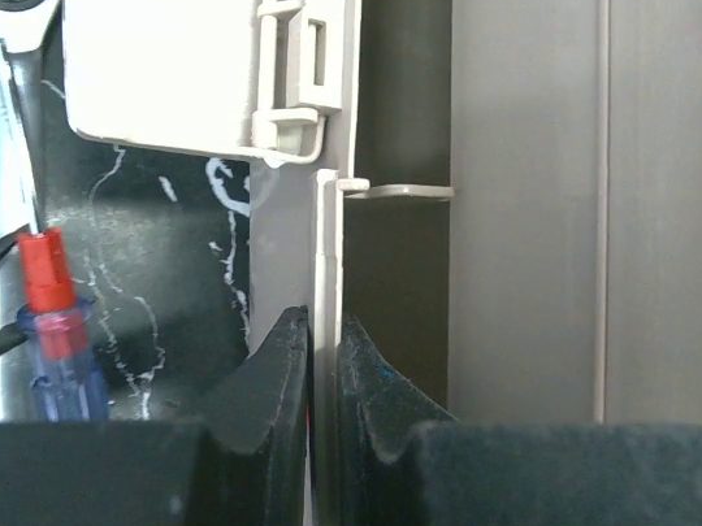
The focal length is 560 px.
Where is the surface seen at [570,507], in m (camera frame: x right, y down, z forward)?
(0.012, 0.013, 0.031)

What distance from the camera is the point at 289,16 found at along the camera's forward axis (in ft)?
0.423

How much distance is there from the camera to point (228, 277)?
0.716 feet

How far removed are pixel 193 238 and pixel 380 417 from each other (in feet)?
0.489

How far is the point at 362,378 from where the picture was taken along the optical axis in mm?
96

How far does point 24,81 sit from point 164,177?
5.5 centimetres

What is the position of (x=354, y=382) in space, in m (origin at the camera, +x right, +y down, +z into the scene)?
(0.000, 0.020, 0.094)

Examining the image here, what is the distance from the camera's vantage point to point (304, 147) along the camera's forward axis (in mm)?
134

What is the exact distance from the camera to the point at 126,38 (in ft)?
0.378

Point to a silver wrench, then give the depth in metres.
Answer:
[0, 135], 0.180 metres

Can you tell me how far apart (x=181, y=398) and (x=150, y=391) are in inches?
0.47

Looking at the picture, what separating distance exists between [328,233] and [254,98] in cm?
3.8

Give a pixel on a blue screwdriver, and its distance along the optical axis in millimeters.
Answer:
(57, 342), 162 millimeters

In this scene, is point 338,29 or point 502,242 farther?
point 502,242

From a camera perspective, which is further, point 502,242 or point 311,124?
point 502,242

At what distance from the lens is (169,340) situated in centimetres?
20.7

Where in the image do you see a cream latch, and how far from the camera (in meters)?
[181,44], 0.122 meters

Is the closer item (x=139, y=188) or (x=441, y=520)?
(x=441, y=520)

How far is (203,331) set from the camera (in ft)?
0.699

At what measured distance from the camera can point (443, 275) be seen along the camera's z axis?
0.179 m
